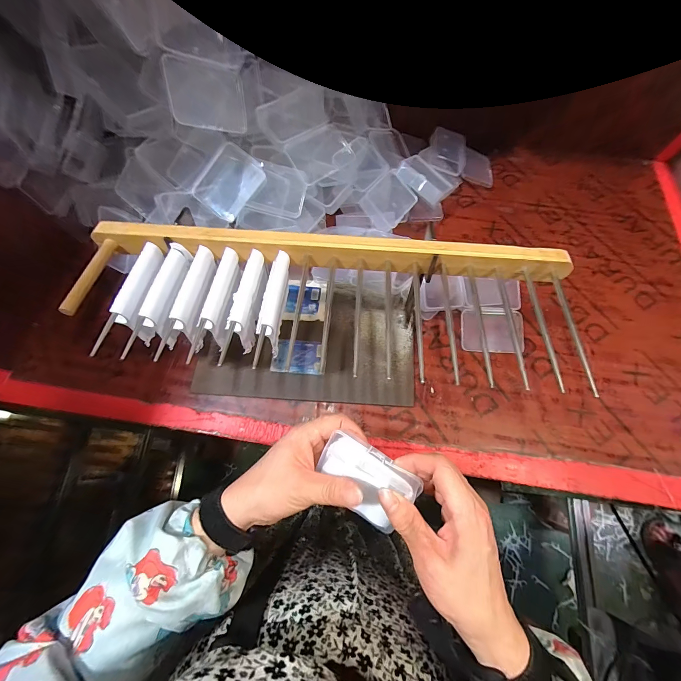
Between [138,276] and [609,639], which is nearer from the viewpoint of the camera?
[138,276]

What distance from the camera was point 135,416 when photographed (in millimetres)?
419

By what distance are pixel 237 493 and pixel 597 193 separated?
70.9 centimetres

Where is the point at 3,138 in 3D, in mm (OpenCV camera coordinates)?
(-407, -243, 373)

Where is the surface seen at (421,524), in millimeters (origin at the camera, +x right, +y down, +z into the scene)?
(60, 136, 228)

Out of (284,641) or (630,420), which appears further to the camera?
(630,420)

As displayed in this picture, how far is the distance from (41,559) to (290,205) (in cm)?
83.7

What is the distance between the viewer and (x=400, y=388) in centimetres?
41.2

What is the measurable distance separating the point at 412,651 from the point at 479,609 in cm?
11.3

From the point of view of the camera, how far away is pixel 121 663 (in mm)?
217

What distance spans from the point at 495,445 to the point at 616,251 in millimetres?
384

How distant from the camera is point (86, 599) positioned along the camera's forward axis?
0.230 m

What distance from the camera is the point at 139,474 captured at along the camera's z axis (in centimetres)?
88.4

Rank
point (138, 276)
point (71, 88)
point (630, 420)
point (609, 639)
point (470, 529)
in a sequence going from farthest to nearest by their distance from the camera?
point (609, 639)
point (630, 420)
point (71, 88)
point (138, 276)
point (470, 529)

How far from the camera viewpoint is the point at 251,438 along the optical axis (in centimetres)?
39.3

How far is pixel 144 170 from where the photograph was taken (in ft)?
1.479

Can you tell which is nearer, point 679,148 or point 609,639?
point 679,148

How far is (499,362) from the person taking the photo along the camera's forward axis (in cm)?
43.3

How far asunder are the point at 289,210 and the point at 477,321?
31.6 centimetres

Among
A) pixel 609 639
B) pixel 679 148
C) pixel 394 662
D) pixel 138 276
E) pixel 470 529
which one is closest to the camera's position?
pixel 470 529

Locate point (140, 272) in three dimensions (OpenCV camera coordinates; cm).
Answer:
(-19.8, -6.7, 30.6)

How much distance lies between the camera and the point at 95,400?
416 millimetres

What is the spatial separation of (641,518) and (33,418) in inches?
71.16
